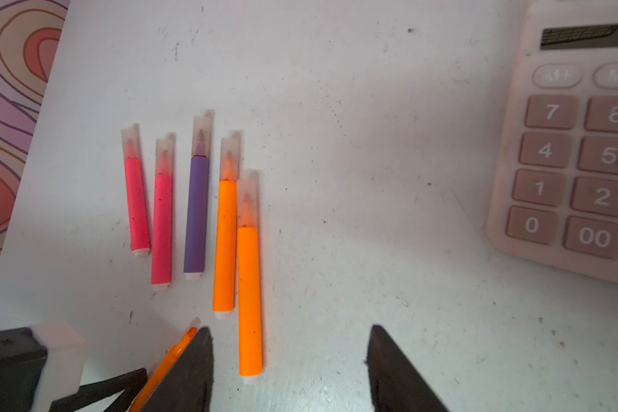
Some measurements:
Question: Moving the center of a region of interest from the pink calculator over to the pale translucent pen cap located at [162, 143], is the horizontal move to the right or left?
A. left B. right
Answer: A.

Question: Would the pink calculator need a longer hook than the pale translucent pen cap located at [162, 143] to pull it in to the camera?
A. yes B. no
Answer: B.

Question: To drag the pink calculator away from the pale translucent pen cap located at [162, 143], should I pull it rightward in the picture?
A. no B. yes
Answer: B.

Question: After mirroring the image left-to-right, which would appear higher, the pink calculator or the pale translucent pen cap located at [162, 143]?
A. the pale translucent pen cap B. the pink calculator
Answer: A.

Question: Which statement about distance from the camera is true: the pink calculator is nearer or the pale translucent pen cap located at [162, 143] is nearer?
A. the pale translucent pen cap is nearer B. the pink calculator is nearer
Answer: B.

